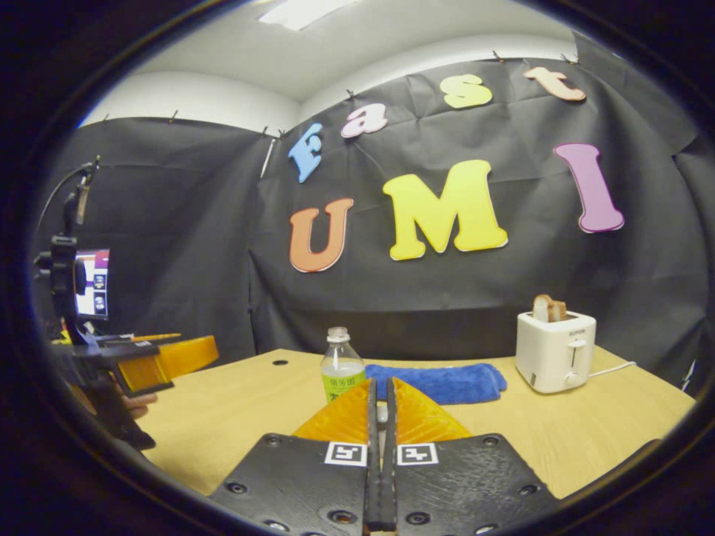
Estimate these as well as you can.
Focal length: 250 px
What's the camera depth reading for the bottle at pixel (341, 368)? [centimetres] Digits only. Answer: 29.8
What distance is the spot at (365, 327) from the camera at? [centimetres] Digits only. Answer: 78.4
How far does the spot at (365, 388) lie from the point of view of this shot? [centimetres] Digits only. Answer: 11.5
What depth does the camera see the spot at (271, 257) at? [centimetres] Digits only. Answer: 103.2
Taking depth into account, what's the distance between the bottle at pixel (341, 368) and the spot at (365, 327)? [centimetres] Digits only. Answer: 49.3
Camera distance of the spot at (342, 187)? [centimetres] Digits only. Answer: 89.6
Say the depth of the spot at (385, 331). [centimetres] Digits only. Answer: 74.9
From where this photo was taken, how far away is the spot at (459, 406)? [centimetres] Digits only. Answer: 36.2
